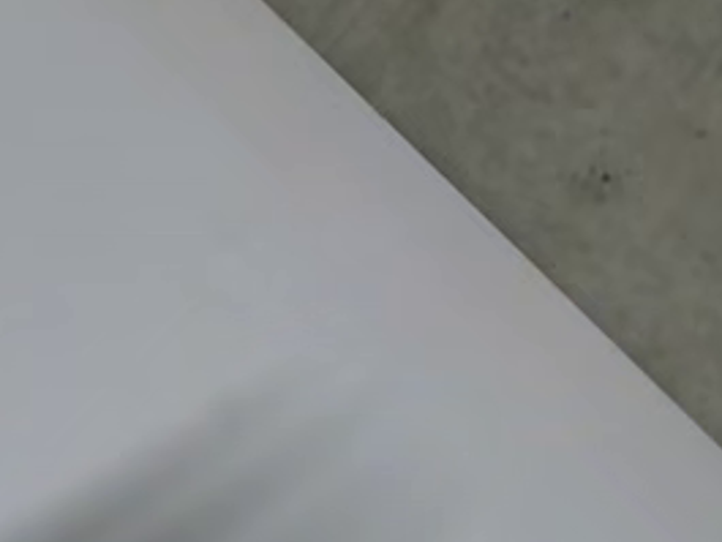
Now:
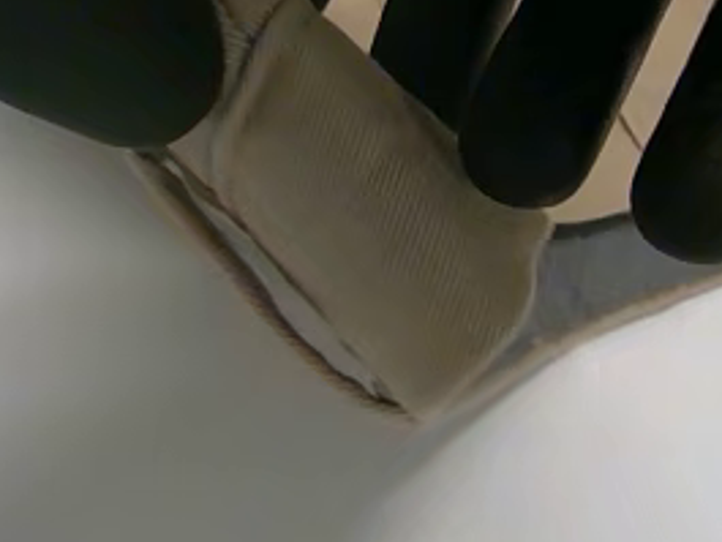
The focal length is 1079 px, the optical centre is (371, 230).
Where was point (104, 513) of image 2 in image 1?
out of view
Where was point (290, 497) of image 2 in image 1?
out of view
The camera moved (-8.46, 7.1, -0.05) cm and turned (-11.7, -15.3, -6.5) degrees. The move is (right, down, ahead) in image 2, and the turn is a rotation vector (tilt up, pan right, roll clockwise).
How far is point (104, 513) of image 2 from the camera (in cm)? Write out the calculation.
Match in image 1: out of view, so can't triangulate
Estimated depth: about 19.7 cm
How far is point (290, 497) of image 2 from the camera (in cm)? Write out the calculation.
Match in image 1: out of view, so can't triangulate
Estimated depth: about 21.7 cm
